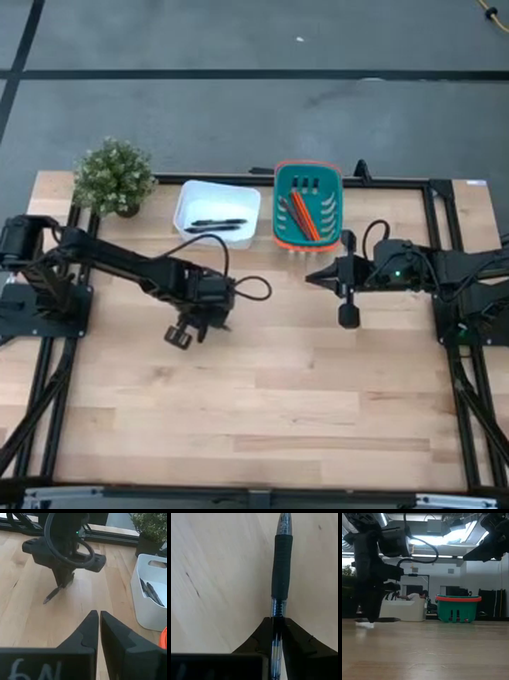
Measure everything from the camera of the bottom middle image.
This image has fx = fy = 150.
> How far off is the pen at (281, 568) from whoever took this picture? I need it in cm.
Around 9.1 centimetres.
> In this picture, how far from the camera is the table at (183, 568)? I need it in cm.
Around 12.0 centimetres.
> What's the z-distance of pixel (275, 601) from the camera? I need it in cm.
Around 9.5 centimetres.
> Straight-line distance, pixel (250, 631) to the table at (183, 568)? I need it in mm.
Around 73 millimetres.
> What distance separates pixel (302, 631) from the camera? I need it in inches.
Around 3.1 inches.
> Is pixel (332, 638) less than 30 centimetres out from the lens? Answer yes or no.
Yes.
